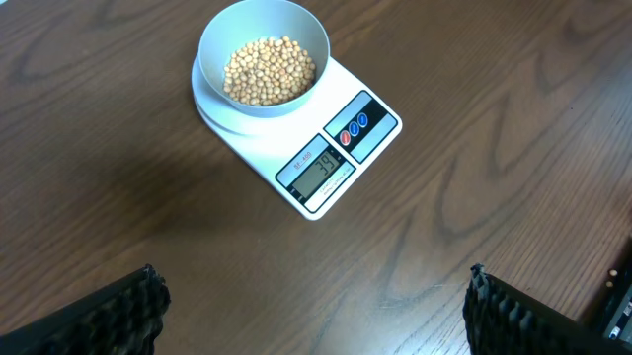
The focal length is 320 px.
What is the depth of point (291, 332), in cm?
30.5
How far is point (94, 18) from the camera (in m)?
0.392
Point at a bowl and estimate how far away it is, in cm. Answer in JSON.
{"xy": [253, 20], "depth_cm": 32.3}
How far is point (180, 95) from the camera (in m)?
0.369
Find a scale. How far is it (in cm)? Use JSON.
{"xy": [310, 149], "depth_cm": 33.6}
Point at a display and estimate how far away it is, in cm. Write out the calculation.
Pixel: (326, 164)
Opposite edges: (299, 191), (333, 157)
Apparent size = √((333 − 299)² + (191 − 157)²) = 48 px
Physical size ≈ 5.1 cm
Distance from the camera = focal length × physical size / apparent size = 320 × 5.1 / 48 = 34.0 cm
